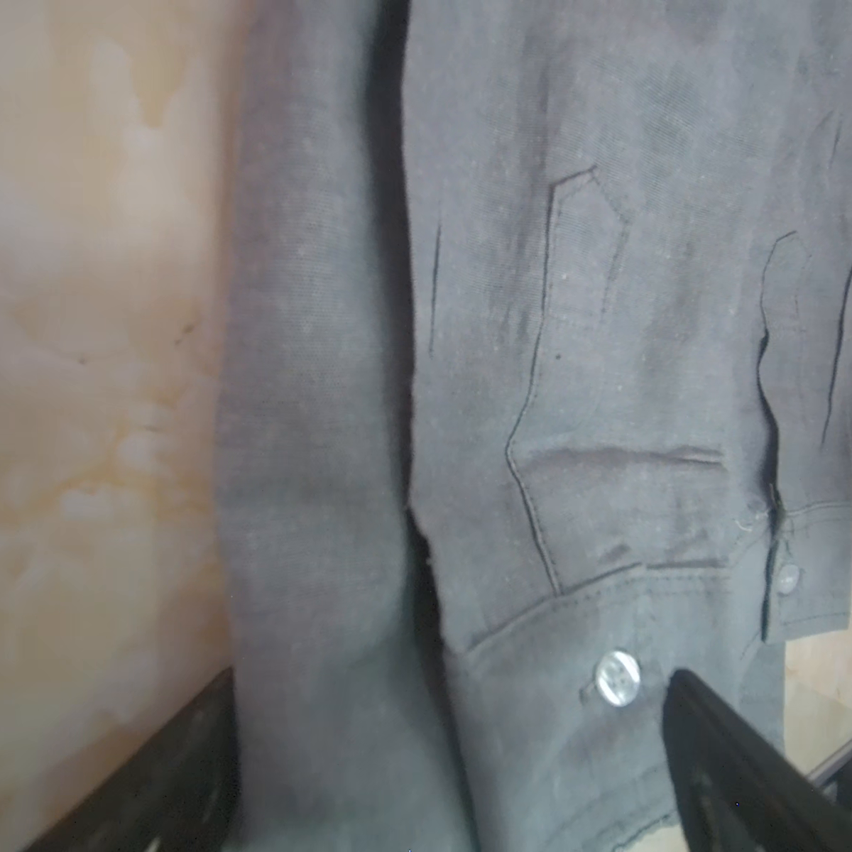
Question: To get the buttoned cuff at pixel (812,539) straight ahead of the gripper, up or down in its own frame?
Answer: down

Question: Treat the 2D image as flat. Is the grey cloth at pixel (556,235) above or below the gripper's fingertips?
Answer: above

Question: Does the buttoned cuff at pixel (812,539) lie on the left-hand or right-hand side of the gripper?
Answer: right

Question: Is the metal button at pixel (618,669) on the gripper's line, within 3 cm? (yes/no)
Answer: no

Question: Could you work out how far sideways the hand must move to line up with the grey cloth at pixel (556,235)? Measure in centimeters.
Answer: right 2.4

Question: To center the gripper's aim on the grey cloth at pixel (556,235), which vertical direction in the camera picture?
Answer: up

